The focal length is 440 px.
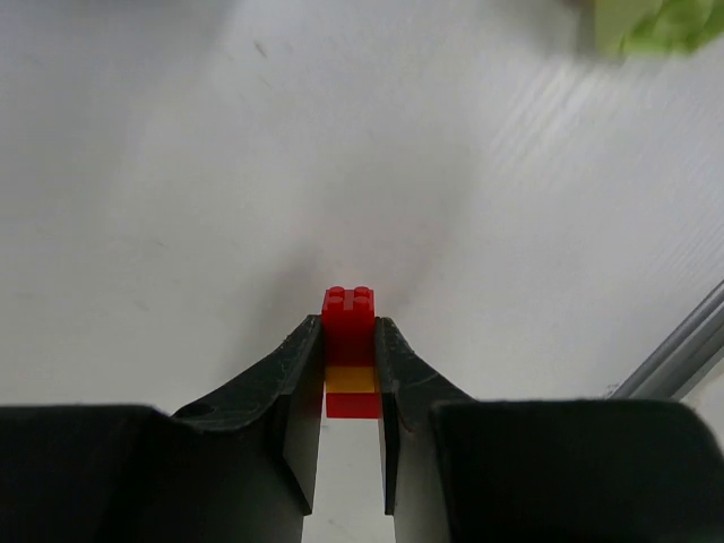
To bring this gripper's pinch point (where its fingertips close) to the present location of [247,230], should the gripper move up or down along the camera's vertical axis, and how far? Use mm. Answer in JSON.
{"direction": "up", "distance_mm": 35}

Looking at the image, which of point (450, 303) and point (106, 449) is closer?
point (106, 449)

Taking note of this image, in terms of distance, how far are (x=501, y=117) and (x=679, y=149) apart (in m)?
0.074

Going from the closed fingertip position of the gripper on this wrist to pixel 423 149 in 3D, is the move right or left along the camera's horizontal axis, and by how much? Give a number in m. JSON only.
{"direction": "right", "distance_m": 0.028}

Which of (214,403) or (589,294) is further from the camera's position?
(589,294)

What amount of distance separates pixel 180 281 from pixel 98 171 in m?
0.050

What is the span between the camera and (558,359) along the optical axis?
0.684ft

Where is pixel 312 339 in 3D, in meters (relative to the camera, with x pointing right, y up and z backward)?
(-0.014, -0.017, -0.121)

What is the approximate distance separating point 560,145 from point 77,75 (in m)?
0.175

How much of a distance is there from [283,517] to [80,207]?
141mm

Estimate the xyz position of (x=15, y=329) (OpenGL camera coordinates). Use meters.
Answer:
(-0.147, -0.022, -0.184)

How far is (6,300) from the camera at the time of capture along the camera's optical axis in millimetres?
179

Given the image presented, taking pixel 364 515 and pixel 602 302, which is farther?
pixel 364 515

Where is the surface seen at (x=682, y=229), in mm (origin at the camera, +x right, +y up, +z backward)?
(135, 21, -186)

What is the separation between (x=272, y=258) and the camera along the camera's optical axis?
0.588ft

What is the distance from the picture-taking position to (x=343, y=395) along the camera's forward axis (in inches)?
5.78

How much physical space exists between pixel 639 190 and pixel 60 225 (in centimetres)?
22.9

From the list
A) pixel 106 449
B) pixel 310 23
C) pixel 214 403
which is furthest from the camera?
pixel 310 23

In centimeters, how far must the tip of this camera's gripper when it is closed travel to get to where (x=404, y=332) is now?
5.3

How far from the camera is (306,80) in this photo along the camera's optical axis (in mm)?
154

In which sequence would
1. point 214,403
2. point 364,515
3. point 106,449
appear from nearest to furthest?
point 106,449 < point 214,403 < point 364,515

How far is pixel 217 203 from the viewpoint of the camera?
169 millimetres

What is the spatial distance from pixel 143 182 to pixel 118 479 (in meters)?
0.150

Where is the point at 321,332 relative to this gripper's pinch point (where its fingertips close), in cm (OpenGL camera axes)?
(-0.8, -0.1, 1.2)

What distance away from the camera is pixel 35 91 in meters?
0.150

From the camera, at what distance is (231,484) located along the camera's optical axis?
5.8 cm

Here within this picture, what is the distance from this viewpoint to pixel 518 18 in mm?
151
